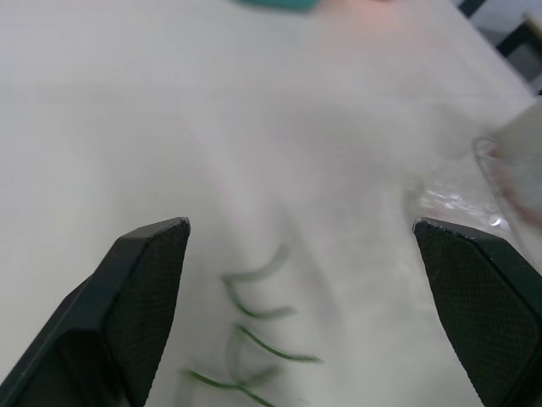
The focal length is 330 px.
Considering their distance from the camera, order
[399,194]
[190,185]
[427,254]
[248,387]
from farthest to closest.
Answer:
1. [399,194]
2. [190,185]
3. [248,387]
4. [427,254]

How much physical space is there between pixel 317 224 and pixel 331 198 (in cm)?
3.2

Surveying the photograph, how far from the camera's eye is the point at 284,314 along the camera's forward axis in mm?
203

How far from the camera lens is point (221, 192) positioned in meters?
0.23

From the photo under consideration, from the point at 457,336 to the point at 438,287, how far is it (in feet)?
0.05

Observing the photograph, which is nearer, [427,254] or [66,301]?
[66,301]

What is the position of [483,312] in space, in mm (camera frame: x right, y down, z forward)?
(44, 22, 70)

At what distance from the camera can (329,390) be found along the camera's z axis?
18.8 centimetres

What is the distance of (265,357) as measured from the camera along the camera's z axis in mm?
185

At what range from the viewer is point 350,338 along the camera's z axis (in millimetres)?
211

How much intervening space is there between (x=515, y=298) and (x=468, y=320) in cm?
1.7

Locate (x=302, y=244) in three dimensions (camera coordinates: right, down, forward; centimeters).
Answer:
(2.0, 2.7, 23.7)

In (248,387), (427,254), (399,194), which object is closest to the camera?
(427,254)

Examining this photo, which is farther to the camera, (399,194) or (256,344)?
(399,194)

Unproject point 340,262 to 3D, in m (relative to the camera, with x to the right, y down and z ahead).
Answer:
(0.047, 0.040, 0.242)

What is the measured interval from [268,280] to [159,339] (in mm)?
137

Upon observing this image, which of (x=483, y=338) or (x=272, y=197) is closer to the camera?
(x=483, y=338)

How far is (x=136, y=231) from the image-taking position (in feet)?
0.27

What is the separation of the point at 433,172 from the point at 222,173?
23.3 centimetres

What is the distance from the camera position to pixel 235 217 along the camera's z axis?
0.749 feet

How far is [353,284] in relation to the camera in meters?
0.23

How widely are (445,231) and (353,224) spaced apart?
18.4 cm

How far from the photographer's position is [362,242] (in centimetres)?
26.0
